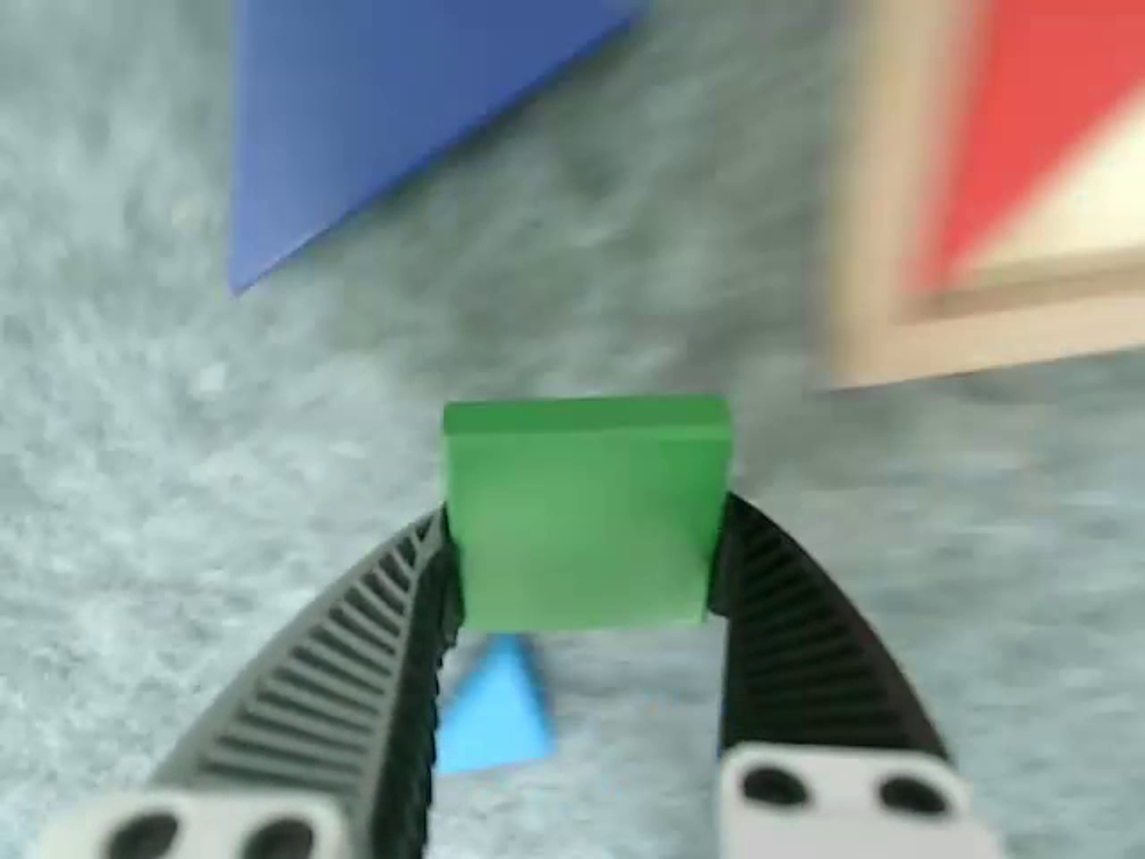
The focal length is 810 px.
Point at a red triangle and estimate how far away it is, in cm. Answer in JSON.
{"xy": [1060, 61], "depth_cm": 10.2}
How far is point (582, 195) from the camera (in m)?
0.118
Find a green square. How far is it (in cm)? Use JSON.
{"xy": [585, 501], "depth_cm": 11.0}
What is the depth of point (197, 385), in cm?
13.4
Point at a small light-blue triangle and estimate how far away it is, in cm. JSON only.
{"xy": [494, 723], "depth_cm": 17.1}
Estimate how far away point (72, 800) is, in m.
0.195
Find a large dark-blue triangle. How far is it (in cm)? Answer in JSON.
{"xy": [355, 90], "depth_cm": 10.2}
